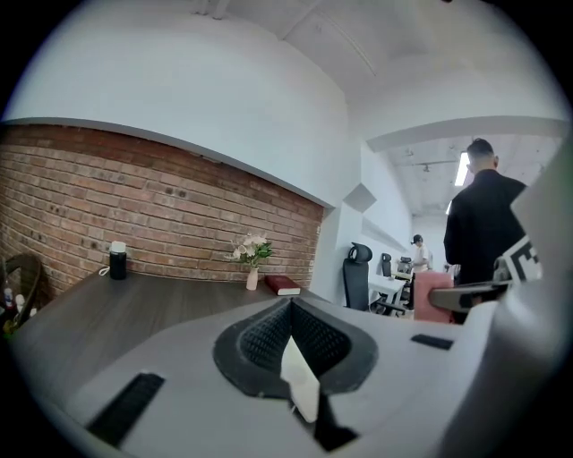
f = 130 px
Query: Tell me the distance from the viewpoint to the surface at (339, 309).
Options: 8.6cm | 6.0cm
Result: 8.6cm
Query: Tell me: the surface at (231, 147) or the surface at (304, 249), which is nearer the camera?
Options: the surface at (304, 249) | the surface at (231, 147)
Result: the surface at (231, 147)
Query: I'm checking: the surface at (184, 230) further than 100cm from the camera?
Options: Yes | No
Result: No
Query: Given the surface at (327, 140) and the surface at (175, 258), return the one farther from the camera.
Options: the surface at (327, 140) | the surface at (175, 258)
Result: the surface at (327, 140)
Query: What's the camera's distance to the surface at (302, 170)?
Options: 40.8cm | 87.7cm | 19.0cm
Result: 87.7cm
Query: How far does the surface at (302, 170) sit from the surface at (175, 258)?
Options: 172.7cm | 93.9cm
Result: 93.9cm
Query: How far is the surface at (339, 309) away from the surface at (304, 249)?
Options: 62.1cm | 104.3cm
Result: 104.3cm
